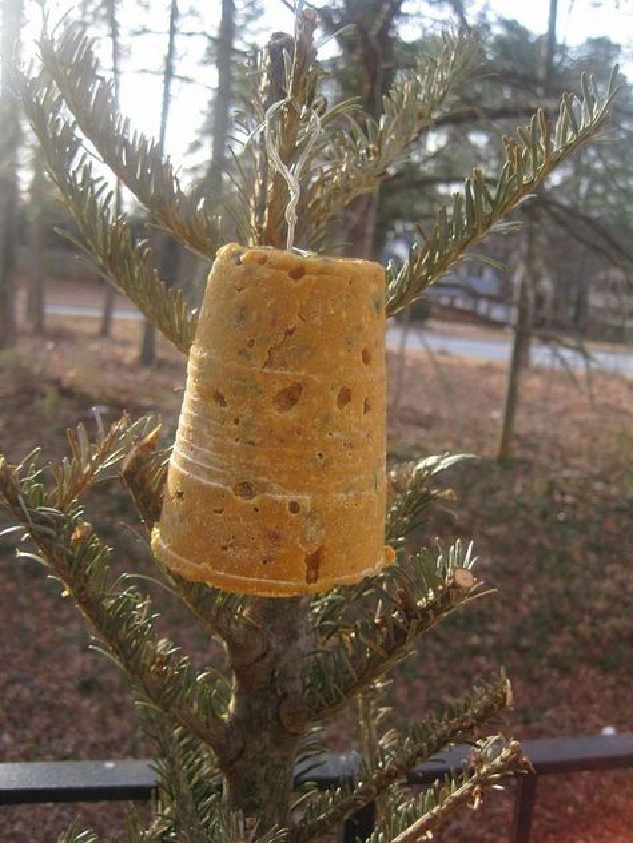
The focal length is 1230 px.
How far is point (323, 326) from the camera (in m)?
0.331
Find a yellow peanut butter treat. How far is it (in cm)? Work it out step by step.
Pixel: (281, 429)
Edge pixels: (262, 595), (302, 255)
Span in the image = sqrt((302 - 262)^2 + (595 - 255)^2) = 342 px
Real span: about 9.3 cm
Distance = focal length * real span / span in the image = 1230 * 9.3 / 342 = 33.4 cm
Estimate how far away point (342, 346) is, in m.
0.335
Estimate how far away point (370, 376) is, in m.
0.345
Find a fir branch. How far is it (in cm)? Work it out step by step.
Pixel: (100, 218)
Edge pixels: (18, 74), (186, 352)
Span in the image = sqrt((186 - 18)^2 + (352 - 74)^2) = 325 px
Real span: about 10.0 cm
Distance = focal length * real span / span in the image = 1230 * 10.0 / 325 = 37.8 cm
